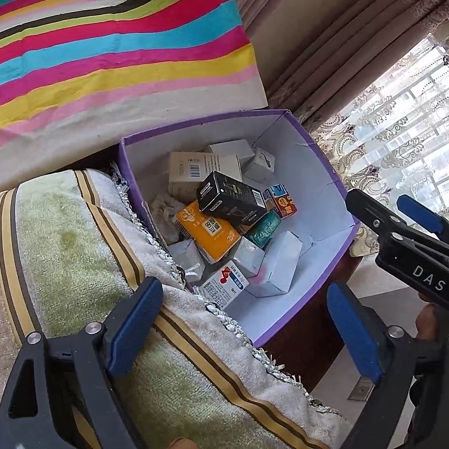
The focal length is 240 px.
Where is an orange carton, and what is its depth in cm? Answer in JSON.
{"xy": [209, 233], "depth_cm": 27.3}
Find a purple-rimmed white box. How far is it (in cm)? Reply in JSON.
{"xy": [329, 178], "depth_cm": 38.3}
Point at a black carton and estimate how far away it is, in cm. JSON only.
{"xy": [231, 198], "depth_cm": 26.7}
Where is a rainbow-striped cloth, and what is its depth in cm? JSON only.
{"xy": [88, 47], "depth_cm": 21.1}
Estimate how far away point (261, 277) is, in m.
0.299
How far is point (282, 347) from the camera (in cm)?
91.0
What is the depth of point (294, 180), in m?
0.425
